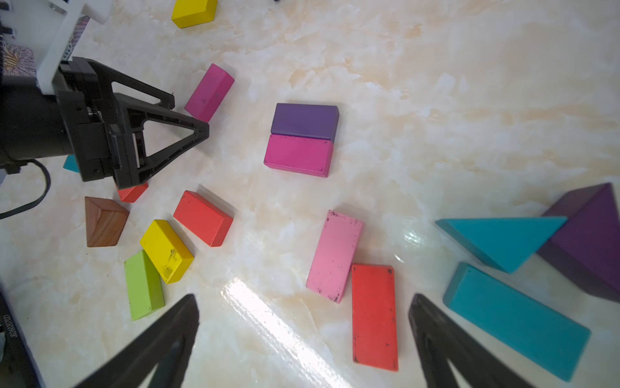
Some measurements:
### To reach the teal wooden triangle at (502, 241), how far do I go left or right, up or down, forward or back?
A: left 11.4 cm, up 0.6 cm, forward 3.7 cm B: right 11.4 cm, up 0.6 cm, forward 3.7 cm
B

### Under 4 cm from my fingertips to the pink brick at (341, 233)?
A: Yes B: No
B

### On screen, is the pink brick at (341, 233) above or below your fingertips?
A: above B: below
A

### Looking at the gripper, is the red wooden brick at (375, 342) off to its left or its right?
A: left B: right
B

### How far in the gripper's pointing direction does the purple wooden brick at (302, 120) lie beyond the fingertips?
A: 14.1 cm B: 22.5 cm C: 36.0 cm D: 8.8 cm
A

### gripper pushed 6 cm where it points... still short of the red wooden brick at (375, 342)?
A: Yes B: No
B

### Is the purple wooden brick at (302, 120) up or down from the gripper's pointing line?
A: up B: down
A

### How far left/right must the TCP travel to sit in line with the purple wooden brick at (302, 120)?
left 0.2 cm

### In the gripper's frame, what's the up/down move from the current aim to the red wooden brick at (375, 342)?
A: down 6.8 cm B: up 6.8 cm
A

